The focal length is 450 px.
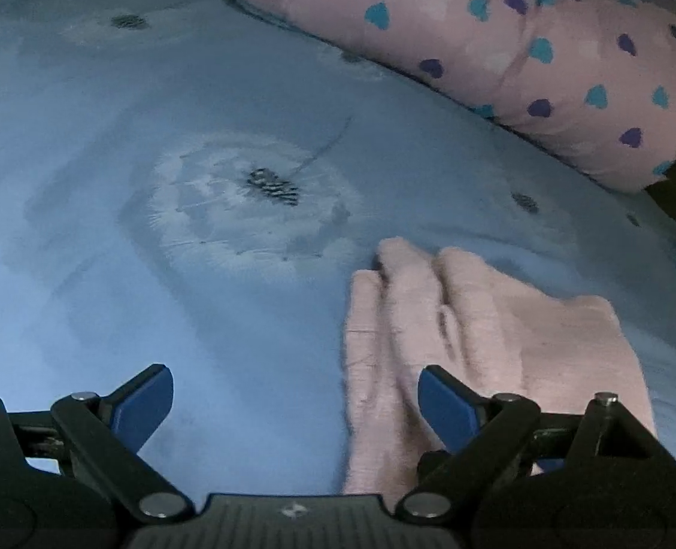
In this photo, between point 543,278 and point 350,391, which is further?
point 543,278

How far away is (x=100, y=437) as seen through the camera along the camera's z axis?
0.076 meters

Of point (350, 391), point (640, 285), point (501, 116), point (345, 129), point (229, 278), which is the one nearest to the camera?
point (350, 391)

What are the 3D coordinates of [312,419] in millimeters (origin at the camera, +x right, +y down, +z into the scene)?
(-12, 77, 230)

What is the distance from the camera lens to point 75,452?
0.072 m

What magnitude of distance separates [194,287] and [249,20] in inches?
22.70

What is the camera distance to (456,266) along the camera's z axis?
28.8 cm

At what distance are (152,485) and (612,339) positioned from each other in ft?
1.048

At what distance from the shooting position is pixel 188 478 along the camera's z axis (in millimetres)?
184

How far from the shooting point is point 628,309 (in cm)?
46.6

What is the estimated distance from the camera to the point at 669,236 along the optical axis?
29.79 inches

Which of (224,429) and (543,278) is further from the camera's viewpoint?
(543,278)

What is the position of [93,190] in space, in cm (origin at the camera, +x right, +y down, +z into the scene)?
(-16.9, -5.9, 27.7)

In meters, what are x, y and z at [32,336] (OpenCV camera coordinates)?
(-0.159, 0.033, 0.195)

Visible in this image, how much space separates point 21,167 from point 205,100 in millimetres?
202

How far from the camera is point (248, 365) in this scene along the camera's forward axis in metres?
0.238

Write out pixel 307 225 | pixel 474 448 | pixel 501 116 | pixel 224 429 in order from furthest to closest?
pixel 501 116 > pixel 307 225 > pixel 224 429 > pixel 474 448

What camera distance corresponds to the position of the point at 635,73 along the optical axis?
56.2 cm

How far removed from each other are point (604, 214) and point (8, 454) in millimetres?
797

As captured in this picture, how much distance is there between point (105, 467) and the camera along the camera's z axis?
0.067 m

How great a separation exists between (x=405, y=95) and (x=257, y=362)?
1.688 ft

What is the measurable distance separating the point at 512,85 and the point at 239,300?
57.4 cm

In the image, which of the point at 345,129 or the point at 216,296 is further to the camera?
the point at 345,129
